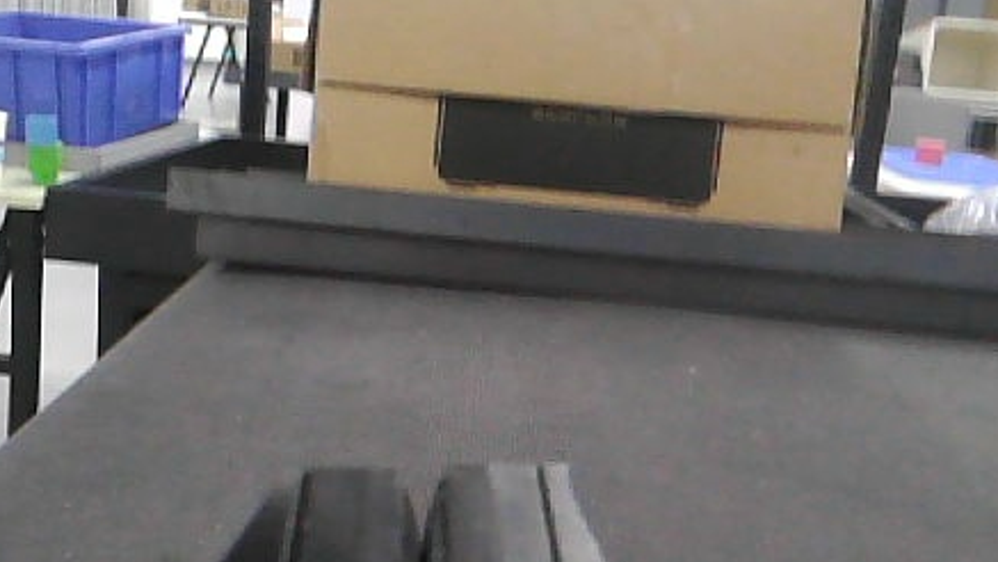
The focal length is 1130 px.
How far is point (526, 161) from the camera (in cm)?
98.1
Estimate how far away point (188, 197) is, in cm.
98.6
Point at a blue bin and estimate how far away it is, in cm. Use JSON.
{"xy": [103, 74], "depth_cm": 148.4}
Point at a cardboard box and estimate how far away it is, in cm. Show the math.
Position in the image: (688, 92)
Edges: (316, 63), (853, 101)
Span in pixels = sqrt((853 - 316)^2 + (101 - 63)^2) = 538 px
True span ≈ 46.8 cm
Depth = focal length * true span / span in pixels = 1130 * 46.8 / 538 = 98.3 cm
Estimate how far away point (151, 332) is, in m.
0.789
